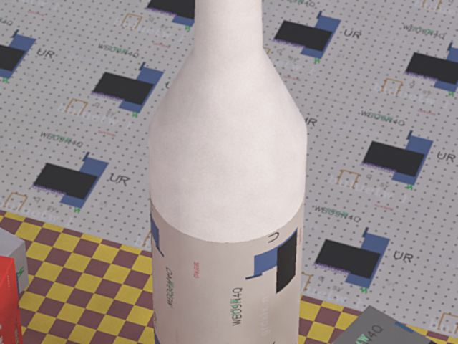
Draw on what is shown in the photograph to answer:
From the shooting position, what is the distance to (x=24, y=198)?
2.486m

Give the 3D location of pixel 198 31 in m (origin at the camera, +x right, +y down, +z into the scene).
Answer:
(-0.014, -0.063, 0.879)

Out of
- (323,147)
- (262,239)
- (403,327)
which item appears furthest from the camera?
(323,147)

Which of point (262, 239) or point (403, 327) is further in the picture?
point (262, 239)

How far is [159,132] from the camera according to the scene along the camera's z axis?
0.918 m

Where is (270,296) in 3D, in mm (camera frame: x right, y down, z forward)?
(21, 61, 967)

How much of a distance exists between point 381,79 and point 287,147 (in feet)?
5.753

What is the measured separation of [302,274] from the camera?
2396 millimetres

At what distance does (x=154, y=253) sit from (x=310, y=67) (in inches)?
67.40

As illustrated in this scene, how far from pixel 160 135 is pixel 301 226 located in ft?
0.304

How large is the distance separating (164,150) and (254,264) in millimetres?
75

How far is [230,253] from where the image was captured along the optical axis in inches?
36.83

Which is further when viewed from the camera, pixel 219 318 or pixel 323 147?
pixel 323 147

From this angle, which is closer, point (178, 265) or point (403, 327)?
point (403, 327)

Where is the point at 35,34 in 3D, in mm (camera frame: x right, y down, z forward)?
(-269, -190, 2716)

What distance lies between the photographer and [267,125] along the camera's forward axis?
0.901 metres

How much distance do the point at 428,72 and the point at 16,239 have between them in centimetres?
163.4

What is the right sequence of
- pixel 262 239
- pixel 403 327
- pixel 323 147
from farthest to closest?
1. pixel 323 147
2. pixel 262 239
3. pixel 403 327

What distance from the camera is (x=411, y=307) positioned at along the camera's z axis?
2.357 m

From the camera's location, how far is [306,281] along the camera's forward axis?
2.387 meters

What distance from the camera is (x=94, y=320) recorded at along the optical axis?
1094 millimetres

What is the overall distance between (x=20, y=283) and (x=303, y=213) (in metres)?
0.214

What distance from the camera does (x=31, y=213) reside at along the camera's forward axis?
2468 mm
